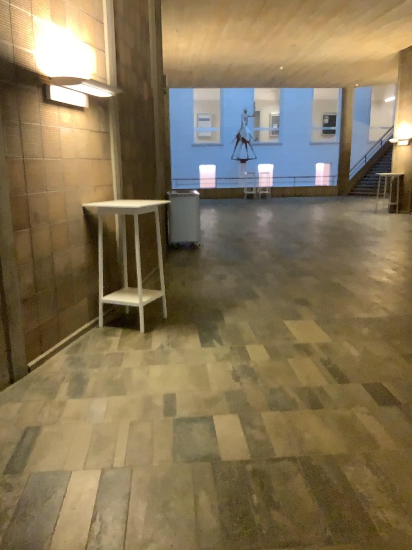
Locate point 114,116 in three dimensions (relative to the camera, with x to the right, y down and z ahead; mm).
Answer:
(-920, -1538, 4656)

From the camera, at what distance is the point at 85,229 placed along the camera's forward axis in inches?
167

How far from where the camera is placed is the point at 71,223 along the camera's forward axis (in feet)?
13.0

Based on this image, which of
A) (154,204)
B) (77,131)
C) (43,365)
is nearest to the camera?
(43,365)

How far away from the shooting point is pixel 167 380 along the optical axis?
3.31m

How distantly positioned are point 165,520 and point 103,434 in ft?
2.51

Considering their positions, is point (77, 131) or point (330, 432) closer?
point (330, 432)

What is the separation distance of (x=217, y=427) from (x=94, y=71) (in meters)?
3.35

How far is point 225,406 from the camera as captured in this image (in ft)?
9.66

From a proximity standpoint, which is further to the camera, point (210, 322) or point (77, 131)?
point (210, 322)

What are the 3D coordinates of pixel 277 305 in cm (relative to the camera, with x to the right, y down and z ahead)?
(77, 39, 493)

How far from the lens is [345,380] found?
326 centimetres

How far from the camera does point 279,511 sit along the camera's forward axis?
2.06 m

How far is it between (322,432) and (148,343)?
1.79m

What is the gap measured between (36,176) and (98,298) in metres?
1.40

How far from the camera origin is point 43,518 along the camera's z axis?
2033 millimetres

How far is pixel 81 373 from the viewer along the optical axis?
341 cm

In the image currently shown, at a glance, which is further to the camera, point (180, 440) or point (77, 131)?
point (77, 131)

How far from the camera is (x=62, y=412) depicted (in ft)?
9.47

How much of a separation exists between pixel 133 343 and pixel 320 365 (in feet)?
5.14

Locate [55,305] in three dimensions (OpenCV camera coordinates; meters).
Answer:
(-1.22, 0.30, 3.79)

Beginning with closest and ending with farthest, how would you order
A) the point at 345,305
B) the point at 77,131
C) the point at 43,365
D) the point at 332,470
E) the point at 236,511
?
1. the point at 236,511
2. the point at 332,470
3. the point at 43,365
4. the point at 77,131
5. the point at 345,305

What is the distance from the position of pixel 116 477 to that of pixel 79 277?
2215mm
